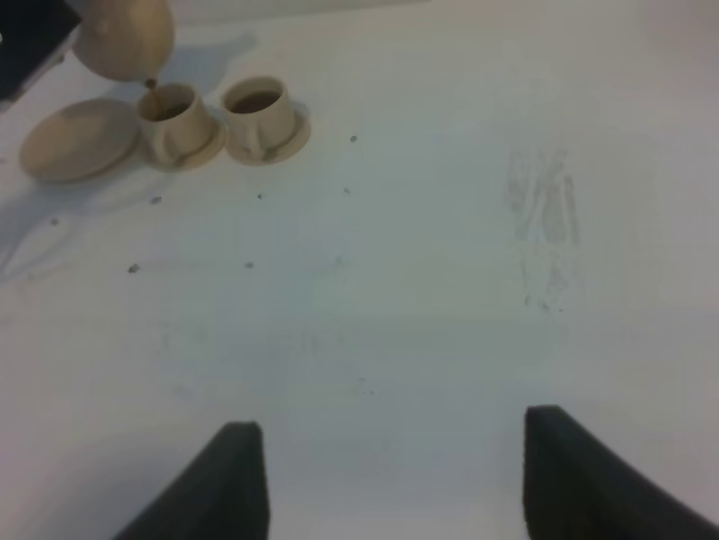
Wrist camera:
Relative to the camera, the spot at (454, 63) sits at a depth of 59 cm.
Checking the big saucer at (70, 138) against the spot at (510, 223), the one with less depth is the spot at (510, 223).
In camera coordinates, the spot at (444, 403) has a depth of 38 cm.
